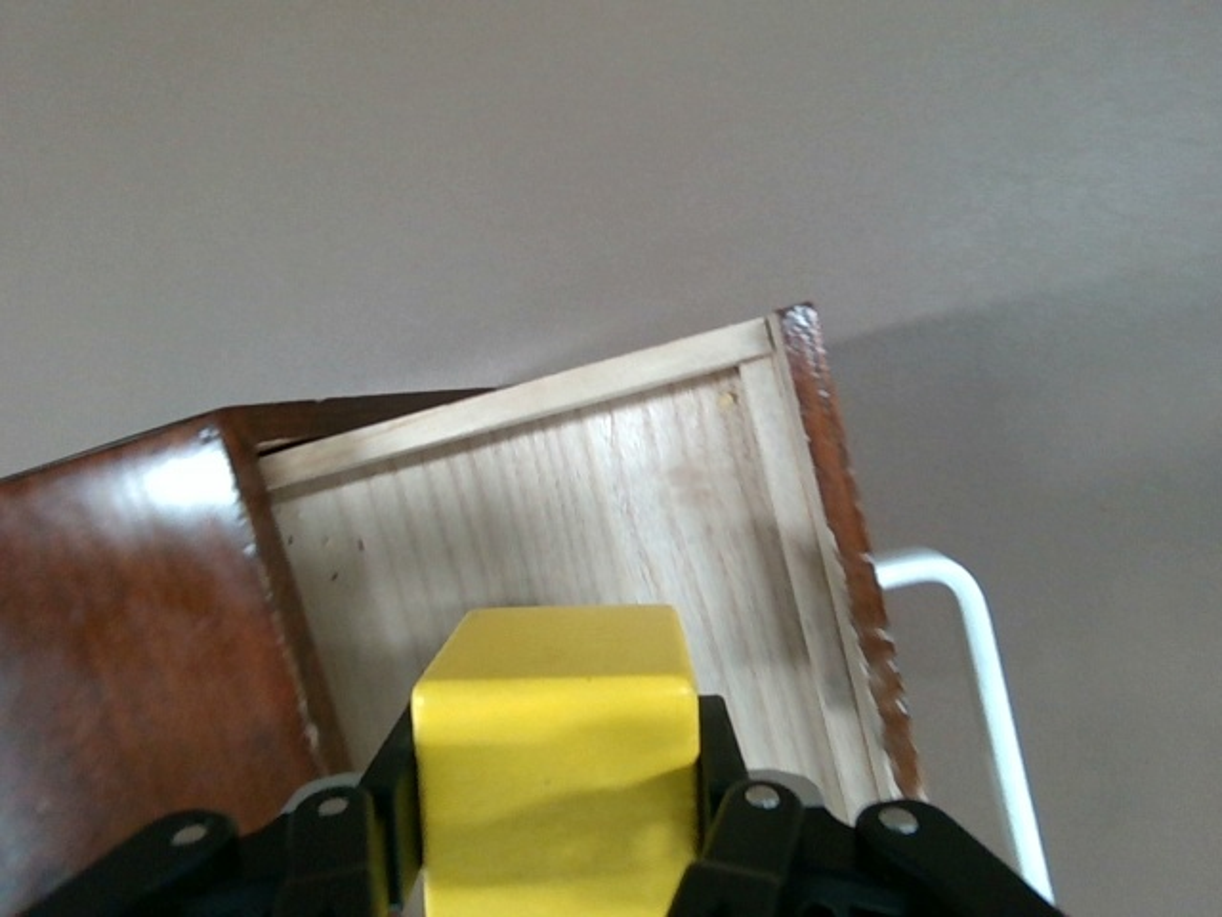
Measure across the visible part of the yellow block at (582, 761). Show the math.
Physical size ≈ 5.0 cm
Opposite edges: (419, 761), (695, 761)
Apparent size = 695 - 419 = 276 px
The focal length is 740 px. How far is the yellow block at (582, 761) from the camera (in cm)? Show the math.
Depth = focal length · physical size / apparent size = 740 · 5.0 / 276 = 13.4 cm
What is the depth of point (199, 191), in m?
0.41
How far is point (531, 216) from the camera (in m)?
0.37
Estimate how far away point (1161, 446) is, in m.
0.33
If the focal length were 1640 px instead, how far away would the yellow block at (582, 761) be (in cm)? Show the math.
Depth = focal length · physical size / apparent size = 1640 · 5.0 / 276 = 29.7 cm
